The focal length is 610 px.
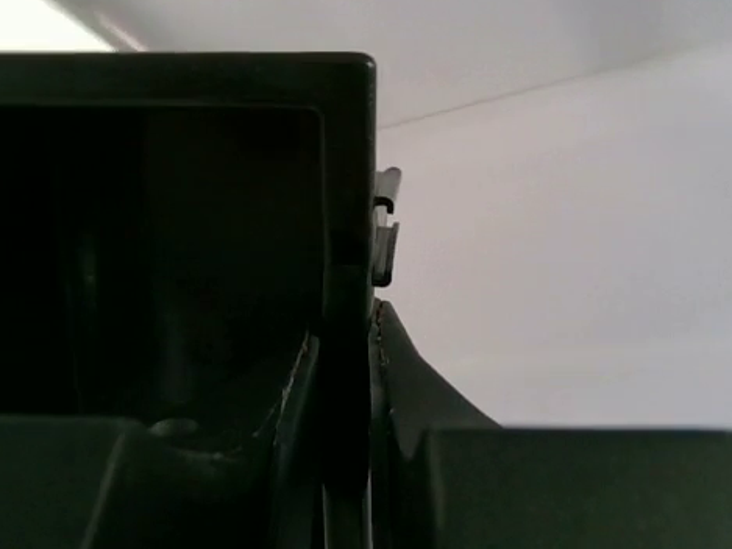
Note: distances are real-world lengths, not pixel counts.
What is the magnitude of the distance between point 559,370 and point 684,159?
19.0 cm

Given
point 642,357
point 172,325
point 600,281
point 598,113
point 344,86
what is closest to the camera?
point 344,86

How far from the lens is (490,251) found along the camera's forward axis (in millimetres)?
520

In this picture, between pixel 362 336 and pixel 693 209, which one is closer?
pixel 362 336

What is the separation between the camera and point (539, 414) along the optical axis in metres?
0.467

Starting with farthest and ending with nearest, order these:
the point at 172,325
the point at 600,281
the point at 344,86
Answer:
the point at 600,281, the point at 172,325, the point at 344,86

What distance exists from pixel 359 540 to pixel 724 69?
495 millimetres

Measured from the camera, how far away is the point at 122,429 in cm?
3.9

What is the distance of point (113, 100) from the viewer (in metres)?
0.111

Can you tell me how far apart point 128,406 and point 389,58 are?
0.408 m

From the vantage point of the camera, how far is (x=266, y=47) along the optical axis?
0.502 meters

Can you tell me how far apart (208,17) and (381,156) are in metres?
0.210

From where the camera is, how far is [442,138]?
0.574m

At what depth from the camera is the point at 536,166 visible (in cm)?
52.1

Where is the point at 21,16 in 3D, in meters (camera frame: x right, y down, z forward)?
(-0.219, -0.164, 0.381)

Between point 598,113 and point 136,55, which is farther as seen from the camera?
point 598,113

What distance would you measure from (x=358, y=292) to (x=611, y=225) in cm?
41.4

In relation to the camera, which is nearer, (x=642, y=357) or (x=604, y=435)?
(x=604, y=435)

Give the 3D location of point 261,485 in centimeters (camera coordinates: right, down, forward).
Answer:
(-1.1, 2.3, 6.6)

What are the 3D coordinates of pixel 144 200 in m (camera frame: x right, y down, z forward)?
(-0.057, -0.019, 0.156)

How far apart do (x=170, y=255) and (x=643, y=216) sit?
40.8 cm

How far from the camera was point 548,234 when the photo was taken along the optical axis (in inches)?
19.68

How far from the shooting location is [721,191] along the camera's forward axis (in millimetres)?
445
